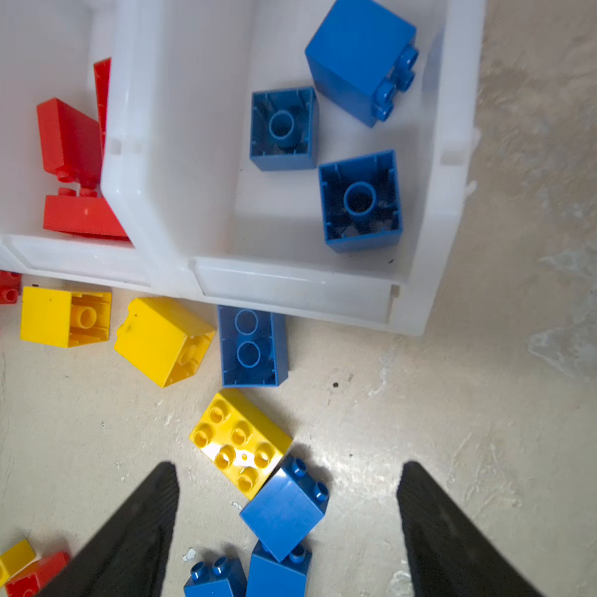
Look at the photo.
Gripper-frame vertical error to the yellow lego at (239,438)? down by 0.059 meters
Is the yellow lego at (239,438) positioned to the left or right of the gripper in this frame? left
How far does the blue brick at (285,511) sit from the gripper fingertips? about 0.102 meters
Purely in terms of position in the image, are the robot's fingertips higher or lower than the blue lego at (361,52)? lower
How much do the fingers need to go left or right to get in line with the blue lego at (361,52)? right by 0.031 meters
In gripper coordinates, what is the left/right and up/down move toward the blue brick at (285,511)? left by 0.002 meters, then down by 0.088 meters
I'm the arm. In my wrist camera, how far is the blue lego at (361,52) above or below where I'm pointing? up by 0.112 meters
